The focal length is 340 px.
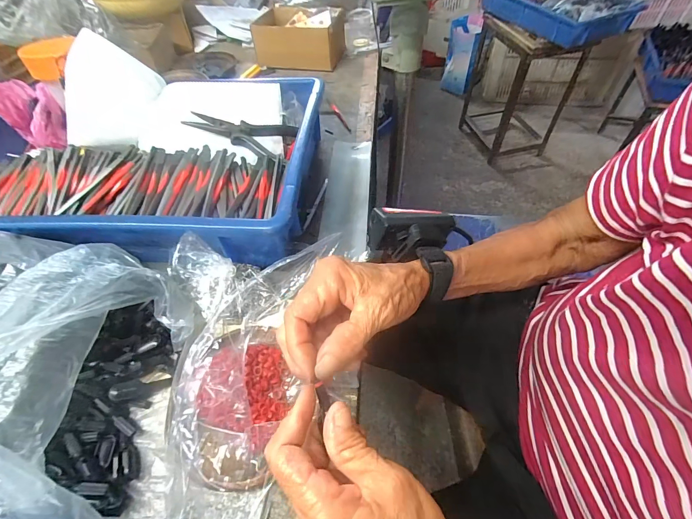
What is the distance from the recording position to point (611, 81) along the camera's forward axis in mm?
1500

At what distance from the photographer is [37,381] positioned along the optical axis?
0.223 metres

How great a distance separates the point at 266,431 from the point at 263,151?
30.8 centimetres

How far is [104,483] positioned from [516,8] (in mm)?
1469

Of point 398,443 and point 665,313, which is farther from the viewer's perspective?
point 398,443

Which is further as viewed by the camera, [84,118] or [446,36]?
[446,36]

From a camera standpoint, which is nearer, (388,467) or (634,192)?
(388,467)

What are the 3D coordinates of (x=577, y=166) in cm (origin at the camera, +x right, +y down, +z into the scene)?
(92.0, -36.9, 135.8)

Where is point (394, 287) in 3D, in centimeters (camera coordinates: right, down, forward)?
(3.3, 1.9, 23.4)

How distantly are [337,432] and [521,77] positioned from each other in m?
1.290

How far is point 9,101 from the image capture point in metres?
0.421

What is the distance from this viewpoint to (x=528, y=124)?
1630 millimetres

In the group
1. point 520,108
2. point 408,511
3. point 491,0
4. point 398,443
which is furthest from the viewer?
point 520,108

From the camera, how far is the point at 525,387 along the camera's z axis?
12.61 inches

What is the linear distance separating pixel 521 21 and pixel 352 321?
130.2cm

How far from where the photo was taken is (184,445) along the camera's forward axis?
0.242m

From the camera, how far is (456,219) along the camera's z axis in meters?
1.066

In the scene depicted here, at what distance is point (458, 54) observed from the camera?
1.674 m

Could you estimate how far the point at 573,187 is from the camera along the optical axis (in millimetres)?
1296

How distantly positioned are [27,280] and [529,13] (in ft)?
4.527

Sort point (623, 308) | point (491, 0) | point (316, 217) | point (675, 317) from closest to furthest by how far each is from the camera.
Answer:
point (675, 317) → point (623, 308) → point (316, 217) → point (491, 0)

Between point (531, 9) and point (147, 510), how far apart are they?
4.724 ft

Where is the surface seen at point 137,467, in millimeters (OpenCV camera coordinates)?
(-151, 151, 251)
